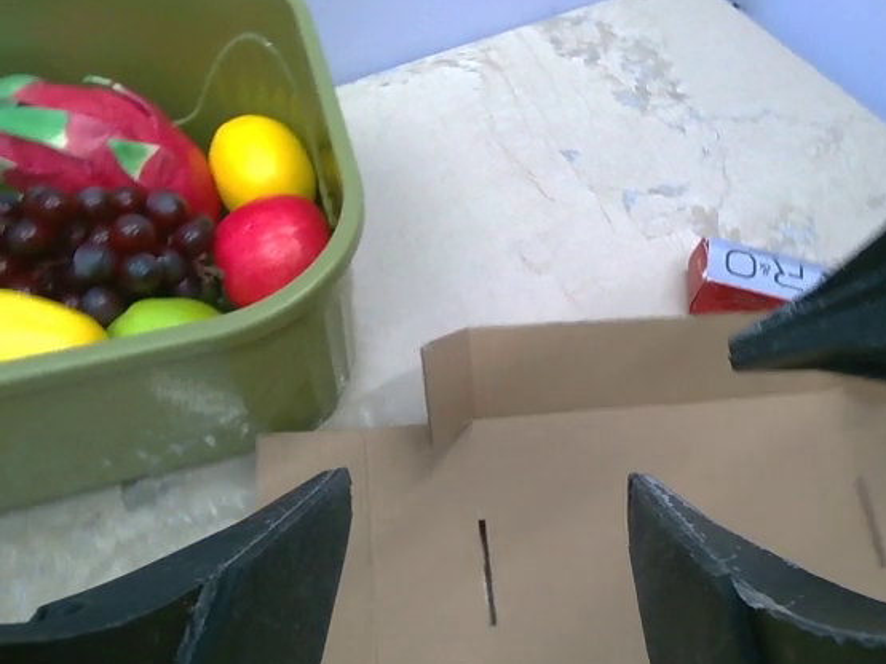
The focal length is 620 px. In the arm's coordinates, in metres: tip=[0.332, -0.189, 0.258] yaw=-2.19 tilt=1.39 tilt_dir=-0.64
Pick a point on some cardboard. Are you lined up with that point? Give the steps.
Cardboard: at (487, 629)
Going straight down, the gripper lands at: (452, 645)
Gap right in the image ≈ 0.019 m
Gap up in the image ≈ 0.009 m
Image right, in the arm's axes = (cos(yaw), sin(yaw)) = (cos(-2.19), sin(-2.19)) = (-0.580, -0.814)
Image up, in the arm's axes = (-sin(yaw), cos(yaw)) = (0.814, -0.580)
Move = gap right * image right + gap up * image up = 0.019 * (-0.580, -0.814) + 0.009 * (0.814, -0.580) = (-0.004, -0.021) m
Target = tip + move = (0.332, -0.189) + (-0.004, -0.021) = (0.328, -0.210) m
Distance to move = sqrt((-0.004)^2 + (-0.021)^2) = 0.021 m
Lined up (within 0.02 m)? 0.021 >= 0.02, so no
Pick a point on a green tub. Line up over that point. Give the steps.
Green tub: at (130, 409)
Going straight down, the gripper lands at: (452, 645)
Gap right in the image ≈ -0.154 m
Gap up in the image ≈ 0.080 m
Image right, in the arm's axes = (cos(yaw), sin(yaw)) = (cos(-2.19), sin(-2.19)) = (-0.580, -0.814)
Image up, in the arm's axes = (-sin(yaw), cos(yaw)) = (0.814, -0.580)
Move = gap right * image right + gap up * image up = -0.154 * (-0.580, -0.814) + 0.080 * (0.814, -0.580) = (0.154, 0.079) m
Target = tip + move = (0.332, -0.189) + (0.154, 0.079) = (0.486, -0.110) m
Distance to move = sqrt(0.154^2 + 0.079^2) = 0.173 m
Lined up to begin with (within 0.02 m)? 0.173 >= 0.02, so no
